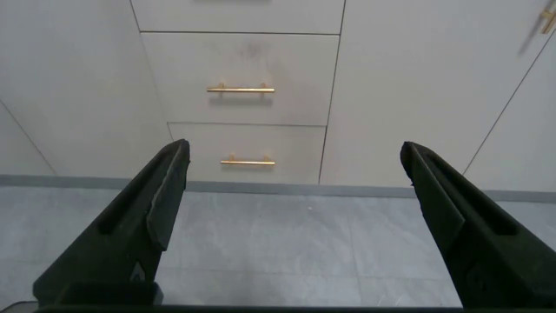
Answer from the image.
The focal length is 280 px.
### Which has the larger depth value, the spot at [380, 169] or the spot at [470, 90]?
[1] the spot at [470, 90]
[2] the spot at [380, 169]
[2]

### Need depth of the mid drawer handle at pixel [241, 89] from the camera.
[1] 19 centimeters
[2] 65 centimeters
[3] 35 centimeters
[2]

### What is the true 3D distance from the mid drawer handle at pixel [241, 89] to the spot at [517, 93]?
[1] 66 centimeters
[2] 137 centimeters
[1]

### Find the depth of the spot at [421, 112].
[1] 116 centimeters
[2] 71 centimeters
[2]

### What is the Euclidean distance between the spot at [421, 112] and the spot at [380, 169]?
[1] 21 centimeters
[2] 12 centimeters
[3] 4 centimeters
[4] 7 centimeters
[1]

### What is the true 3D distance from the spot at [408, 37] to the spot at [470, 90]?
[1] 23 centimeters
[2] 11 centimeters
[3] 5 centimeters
[1]

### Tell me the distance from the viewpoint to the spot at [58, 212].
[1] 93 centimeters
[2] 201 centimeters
[1]

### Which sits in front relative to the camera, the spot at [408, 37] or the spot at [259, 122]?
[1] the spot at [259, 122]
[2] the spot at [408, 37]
[2]

